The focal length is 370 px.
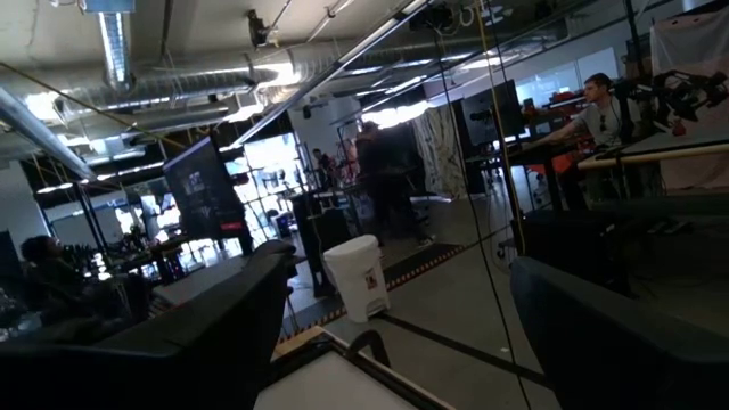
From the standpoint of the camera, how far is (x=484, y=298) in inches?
110.72

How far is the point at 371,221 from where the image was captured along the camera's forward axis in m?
5.010

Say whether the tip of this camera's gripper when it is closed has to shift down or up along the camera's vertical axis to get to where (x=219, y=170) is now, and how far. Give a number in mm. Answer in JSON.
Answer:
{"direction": "up", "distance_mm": 139}

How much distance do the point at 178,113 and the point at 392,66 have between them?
114.33 inches

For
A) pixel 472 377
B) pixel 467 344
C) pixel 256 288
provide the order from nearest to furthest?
1. pixel 256 288
2. pixel 472 377
3. pixel 467 344

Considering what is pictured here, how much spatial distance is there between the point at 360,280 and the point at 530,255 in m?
1.266

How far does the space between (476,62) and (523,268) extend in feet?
18.556

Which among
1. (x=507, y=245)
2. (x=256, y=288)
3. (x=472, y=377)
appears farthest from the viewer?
(x=507, y=245)

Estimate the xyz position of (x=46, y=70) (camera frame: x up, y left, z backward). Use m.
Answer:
(1.312, 3.091, -3.547)

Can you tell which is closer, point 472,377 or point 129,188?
point 472,377

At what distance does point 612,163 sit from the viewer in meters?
2.234

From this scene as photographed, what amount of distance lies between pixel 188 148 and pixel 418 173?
4.008 metres

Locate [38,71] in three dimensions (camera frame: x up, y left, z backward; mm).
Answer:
(1291, 3144, -3522)

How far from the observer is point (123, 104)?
390.3 cm

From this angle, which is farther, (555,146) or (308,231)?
(308,231)

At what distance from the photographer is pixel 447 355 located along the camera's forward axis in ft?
7.448

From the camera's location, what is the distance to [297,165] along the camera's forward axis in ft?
16.225

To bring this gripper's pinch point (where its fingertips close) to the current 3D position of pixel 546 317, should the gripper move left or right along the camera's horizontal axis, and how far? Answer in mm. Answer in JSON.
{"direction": "right", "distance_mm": 32}

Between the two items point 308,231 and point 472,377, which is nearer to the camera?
point 472,377

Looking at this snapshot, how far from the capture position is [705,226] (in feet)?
9.259

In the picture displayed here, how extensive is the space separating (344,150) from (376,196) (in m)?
0.750

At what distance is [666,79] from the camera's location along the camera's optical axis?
2284 mm

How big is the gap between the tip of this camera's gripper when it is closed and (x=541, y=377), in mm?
2136

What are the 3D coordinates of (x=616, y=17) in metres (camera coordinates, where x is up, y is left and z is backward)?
(2.246, -2.973, -4.382)

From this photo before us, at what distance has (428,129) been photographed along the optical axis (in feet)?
16.936

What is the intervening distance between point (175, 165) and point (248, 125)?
375.2cm

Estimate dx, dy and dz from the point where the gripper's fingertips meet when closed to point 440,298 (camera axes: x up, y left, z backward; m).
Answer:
(-0.734, -0.584, -2.911)
